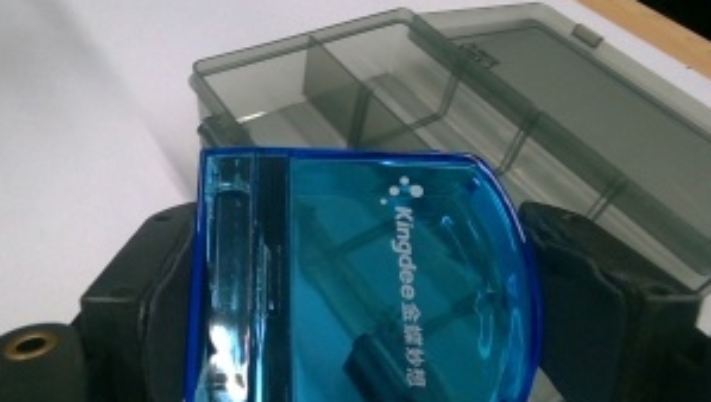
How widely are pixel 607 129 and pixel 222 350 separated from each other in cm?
29.6

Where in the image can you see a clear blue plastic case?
(360,296)

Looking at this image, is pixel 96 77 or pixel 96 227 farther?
pixel 96 77

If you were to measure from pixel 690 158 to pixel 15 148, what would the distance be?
0.357 m

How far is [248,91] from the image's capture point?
0.258 m

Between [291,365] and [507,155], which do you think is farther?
[507,155]

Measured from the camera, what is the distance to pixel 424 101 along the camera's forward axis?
0.998 feet

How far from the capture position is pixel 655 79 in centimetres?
34.3

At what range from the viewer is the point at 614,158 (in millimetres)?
294

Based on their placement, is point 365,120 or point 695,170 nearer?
point 365,120

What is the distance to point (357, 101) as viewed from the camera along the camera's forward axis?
0.816 feet

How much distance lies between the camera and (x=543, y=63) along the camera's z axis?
0.346m

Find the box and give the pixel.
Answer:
(538, 122)

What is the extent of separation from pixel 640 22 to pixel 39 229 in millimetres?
477

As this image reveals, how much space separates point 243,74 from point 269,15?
0.371 feet

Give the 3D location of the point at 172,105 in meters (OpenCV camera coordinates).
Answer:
(-0.098, -0.051, 0.271)

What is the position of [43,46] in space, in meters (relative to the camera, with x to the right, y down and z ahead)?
(-0.181, -0.090, 0.286)

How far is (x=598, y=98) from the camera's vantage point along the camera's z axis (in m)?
0.329

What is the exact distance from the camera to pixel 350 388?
71 mm
